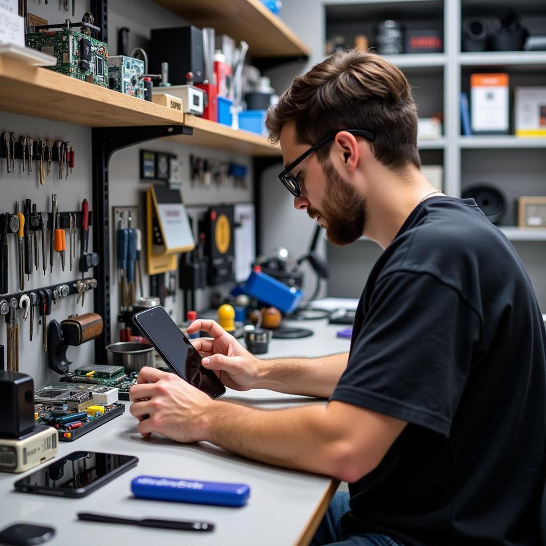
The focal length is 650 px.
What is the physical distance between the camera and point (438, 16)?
11.1 feet

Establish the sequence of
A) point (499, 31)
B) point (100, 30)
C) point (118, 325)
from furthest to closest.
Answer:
point (499, 31) > point (118, 325) > point (100, 30)

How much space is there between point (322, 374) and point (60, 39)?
2.95ft

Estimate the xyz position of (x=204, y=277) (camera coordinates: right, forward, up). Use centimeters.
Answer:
(-26, 244, -2)

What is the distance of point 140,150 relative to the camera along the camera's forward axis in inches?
80.2

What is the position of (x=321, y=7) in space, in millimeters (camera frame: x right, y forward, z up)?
(239, 3188, 1298)

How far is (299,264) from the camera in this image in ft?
9.82

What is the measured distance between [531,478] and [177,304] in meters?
1.52

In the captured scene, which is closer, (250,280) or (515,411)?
(515,411)

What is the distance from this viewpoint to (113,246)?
188 centimetres

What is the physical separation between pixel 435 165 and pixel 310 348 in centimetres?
178

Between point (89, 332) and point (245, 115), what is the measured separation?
1194 mm

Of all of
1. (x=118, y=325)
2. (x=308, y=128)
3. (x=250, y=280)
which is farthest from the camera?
(x=250, y=280)

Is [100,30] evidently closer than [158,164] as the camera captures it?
Yes

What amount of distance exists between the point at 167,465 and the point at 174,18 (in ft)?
5.58

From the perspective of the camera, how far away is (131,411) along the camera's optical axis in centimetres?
122

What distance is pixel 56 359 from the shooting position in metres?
1.57

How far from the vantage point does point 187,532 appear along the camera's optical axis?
89cm

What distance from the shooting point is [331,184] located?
4.23ft

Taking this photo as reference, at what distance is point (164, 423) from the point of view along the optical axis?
47.1 inches

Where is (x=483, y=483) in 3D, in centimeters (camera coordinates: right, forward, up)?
(34, 104, -34)

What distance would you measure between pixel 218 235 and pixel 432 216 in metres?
1.63

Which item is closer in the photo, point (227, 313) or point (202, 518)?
point (202, 518)
